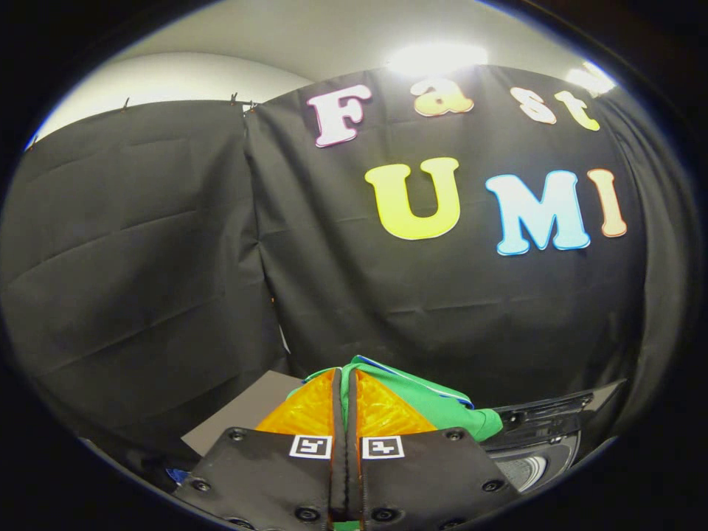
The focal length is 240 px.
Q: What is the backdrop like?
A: The backdrop is black fabric hung like a curtain.
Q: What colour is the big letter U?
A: The letter U is yellow.
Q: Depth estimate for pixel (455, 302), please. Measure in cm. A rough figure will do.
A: 79
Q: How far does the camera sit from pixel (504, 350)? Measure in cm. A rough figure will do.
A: 73
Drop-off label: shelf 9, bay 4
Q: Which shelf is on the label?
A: Shelf 9.
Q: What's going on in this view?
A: A gripper with orange fingers and square black-and-white markers is at the bottom of a fisheye view, with green cloth at its fingertips. Behind it, dark fabric hangs like a curtain, with colourful letters spelling "Fast UMI". Bright lights shine from the ceiling above.
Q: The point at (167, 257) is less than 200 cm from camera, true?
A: yes
